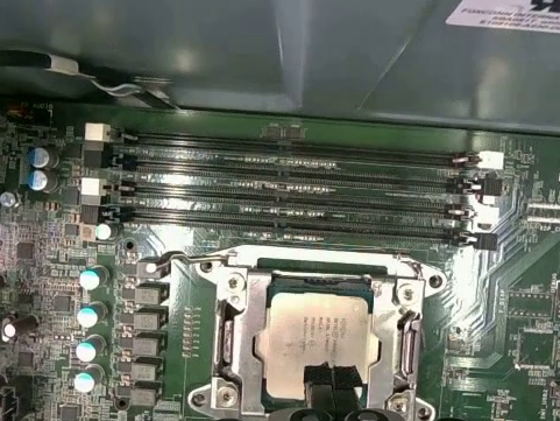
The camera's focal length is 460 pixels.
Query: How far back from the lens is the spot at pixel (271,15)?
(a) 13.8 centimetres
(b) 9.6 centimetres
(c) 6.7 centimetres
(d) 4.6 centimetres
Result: (b)
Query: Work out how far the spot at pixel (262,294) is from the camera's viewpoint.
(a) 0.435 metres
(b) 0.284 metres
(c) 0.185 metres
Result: (c)
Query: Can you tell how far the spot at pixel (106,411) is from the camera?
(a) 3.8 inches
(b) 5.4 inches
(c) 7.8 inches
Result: (c)
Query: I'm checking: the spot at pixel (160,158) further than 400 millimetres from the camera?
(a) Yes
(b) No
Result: (b)
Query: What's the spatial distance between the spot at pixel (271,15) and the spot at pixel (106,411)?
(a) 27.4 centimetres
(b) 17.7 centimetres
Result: (b)
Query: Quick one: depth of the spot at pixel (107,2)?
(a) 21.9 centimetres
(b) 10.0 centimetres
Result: (b)
